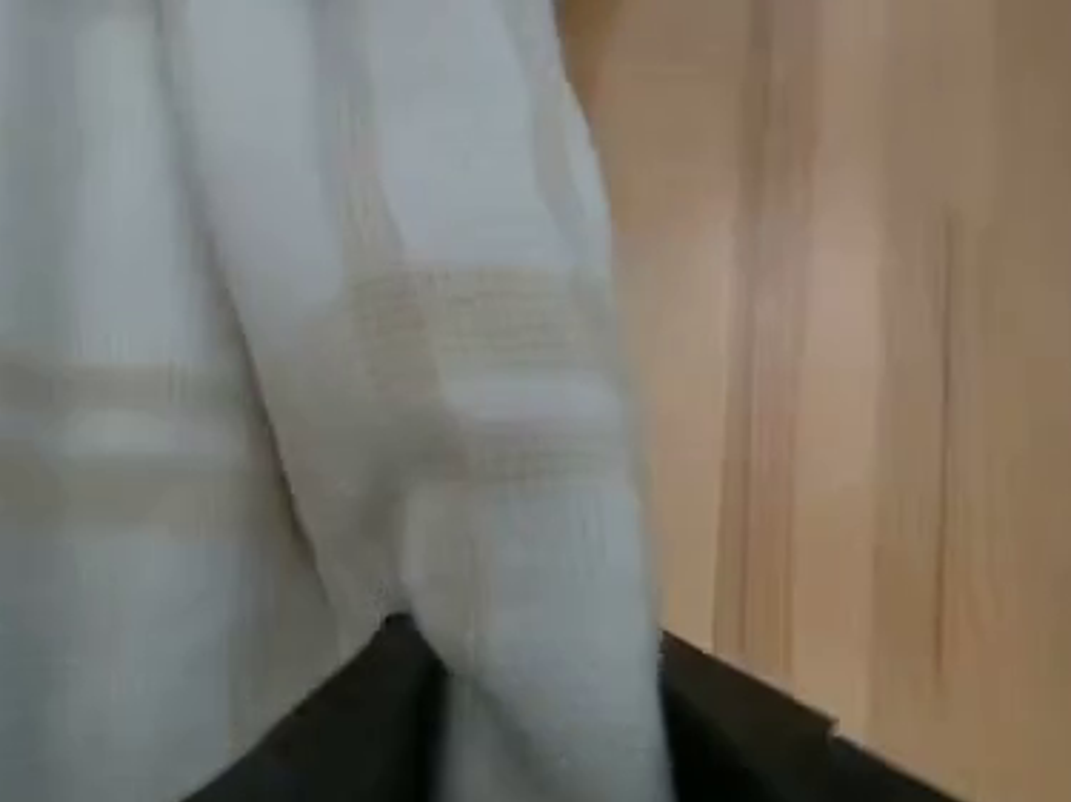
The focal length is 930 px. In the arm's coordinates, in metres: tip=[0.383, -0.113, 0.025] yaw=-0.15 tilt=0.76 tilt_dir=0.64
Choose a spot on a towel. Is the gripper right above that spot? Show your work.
Towel: at (535, 740)
Spot straight below the gripper: (411, 675)
Error right in the image ≈ -0.014 m (measured in the arm's xy plane; from this camera angle, the point appears right of the landing spot)
Error up in the image ≈ -0.005 m
Image right, in the arm's axes = (cos(yaw), sin(yaw)) = (cos(-0.15), sin(-0.15)) = (0.989, -0.149)
Image up, in the arm's axes = (-sin(yaw), cos(yaw)) = (0.149, 0.989)
Move = error right × image right + error up × image up = -0.014 × (0.989, -0.149) + (-0.005) × (0.149, 0.989) = (-0.015, -0.003) m
Goal = tip + move = (0.383, -0.113) + (-0.015, -0.003) = (0.368, -0.116) m
Distance to move = √((-0.015)² + (-0.003)²) = 0.015 m
Lined up (within 0.02 m)? 0.015 < 0.02, so yes
